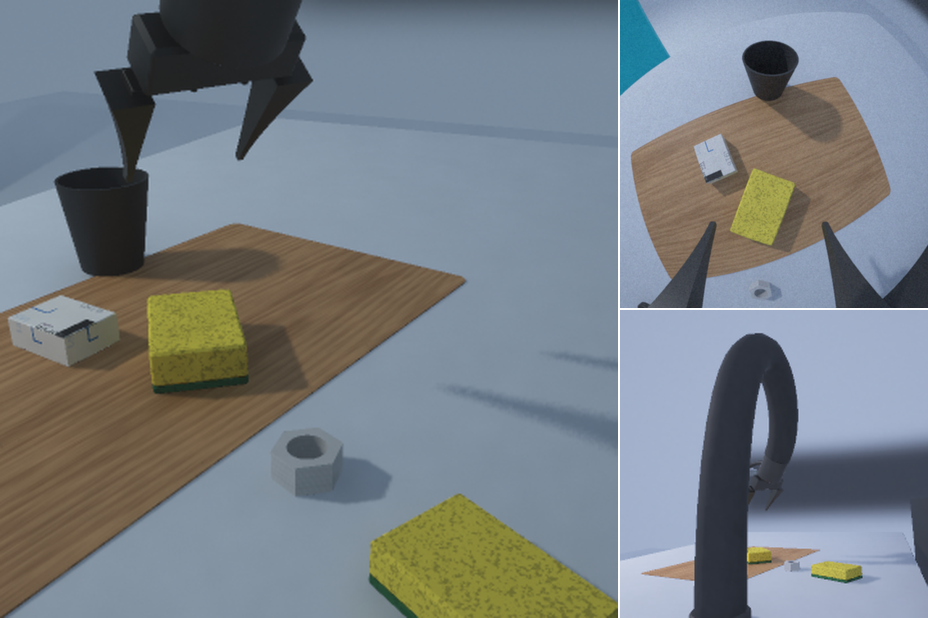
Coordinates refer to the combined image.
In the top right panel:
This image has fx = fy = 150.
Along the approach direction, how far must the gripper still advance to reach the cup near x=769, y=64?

251 millimetres forward.

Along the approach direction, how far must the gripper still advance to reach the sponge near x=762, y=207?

87 millimetres forward.

